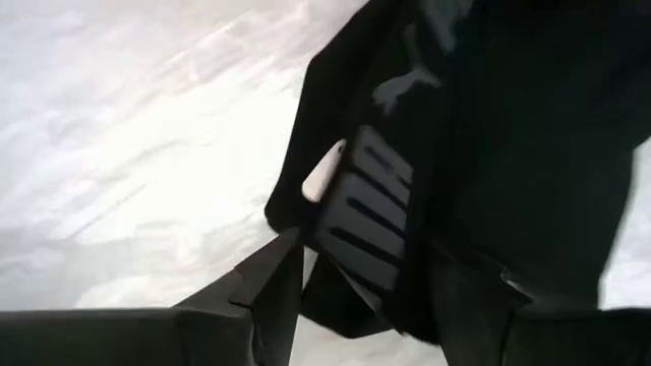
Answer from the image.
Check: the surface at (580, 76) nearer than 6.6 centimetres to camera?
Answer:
no
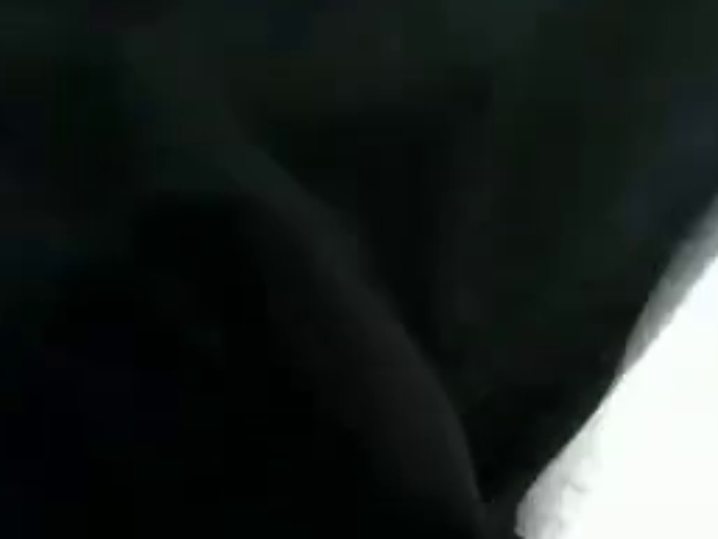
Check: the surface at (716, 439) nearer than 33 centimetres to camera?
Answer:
yes
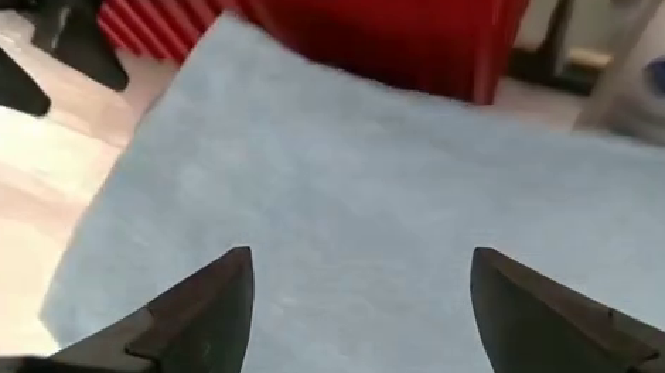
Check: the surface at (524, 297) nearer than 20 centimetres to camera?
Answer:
yes
